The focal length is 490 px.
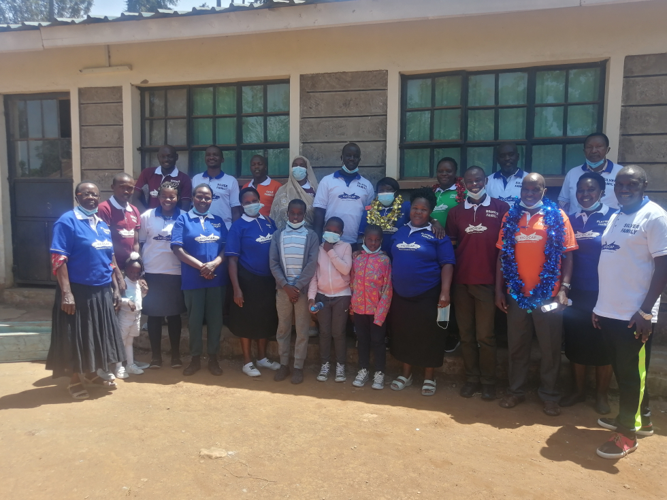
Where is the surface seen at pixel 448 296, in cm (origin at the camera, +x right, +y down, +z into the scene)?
(99, 40, 416)

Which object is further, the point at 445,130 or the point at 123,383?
the point at 445,130

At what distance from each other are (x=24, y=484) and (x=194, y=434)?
1.05m

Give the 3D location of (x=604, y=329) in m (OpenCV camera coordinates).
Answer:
(1.94, 0.57, 3.48)

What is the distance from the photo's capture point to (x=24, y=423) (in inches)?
146

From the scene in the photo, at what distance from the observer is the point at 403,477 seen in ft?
9.75

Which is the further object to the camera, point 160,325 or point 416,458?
point 160,325

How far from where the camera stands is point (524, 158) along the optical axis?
17.8 ft

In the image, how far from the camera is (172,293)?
15.8ft

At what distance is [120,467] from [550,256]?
3398mm

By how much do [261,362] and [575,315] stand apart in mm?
2912

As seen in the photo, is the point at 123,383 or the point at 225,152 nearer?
the point at 123,383

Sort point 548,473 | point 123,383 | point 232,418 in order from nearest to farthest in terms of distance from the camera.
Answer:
point 548,473
point 232,418
point 123,383

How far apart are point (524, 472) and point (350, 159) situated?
10.2 ft

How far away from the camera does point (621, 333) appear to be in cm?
335

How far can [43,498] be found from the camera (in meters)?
2.76

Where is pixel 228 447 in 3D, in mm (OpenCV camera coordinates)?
(-721, 1354, 3332)

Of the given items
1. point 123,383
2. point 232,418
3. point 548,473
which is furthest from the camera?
point 123,383

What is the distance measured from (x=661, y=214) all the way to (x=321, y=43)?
4.03 meters

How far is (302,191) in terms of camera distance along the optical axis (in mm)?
5055

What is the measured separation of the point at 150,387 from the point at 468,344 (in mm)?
2893

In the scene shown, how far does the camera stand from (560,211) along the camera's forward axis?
3852mm

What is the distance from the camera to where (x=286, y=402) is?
4113mm
